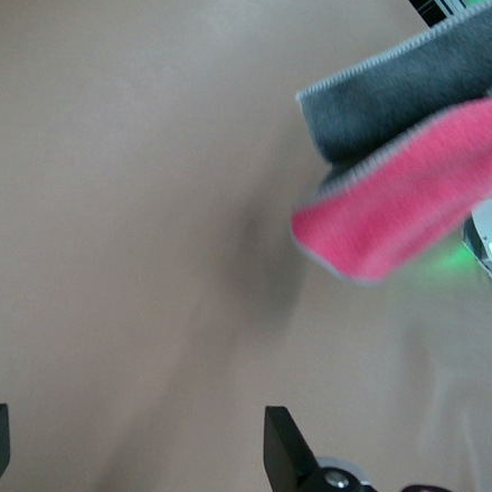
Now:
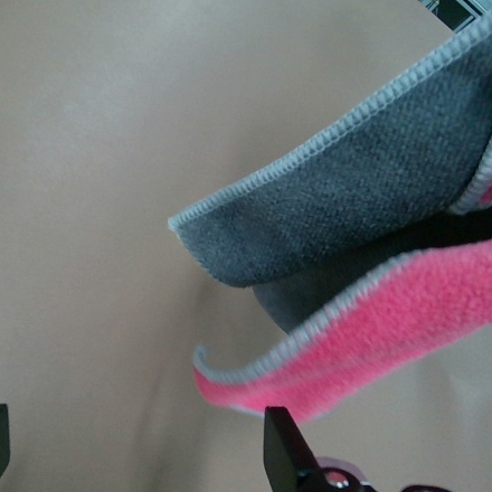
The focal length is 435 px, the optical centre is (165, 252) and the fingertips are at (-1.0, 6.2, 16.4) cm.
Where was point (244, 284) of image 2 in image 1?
[331, 157]
